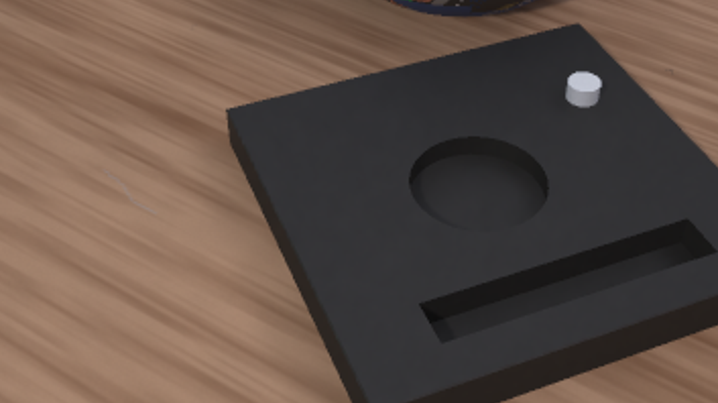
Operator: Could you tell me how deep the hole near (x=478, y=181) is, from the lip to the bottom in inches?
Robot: about 0.3in
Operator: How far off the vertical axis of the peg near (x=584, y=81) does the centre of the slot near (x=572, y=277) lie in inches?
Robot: about 3.1in
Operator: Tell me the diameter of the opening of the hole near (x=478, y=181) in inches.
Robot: about 1.6in
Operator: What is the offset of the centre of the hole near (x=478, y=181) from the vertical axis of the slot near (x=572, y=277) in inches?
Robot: about 1.7in
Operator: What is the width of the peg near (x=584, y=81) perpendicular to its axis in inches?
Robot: about 0.4in
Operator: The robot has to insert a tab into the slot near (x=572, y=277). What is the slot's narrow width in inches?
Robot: about 0.6in
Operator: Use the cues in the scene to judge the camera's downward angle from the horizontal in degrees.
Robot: about 44 deg
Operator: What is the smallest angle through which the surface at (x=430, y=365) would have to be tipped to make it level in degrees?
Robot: about 0 deg
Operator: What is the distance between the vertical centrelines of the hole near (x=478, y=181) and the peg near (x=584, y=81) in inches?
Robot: about 2.2in
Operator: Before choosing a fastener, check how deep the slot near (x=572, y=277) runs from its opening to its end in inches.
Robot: about 0.4in
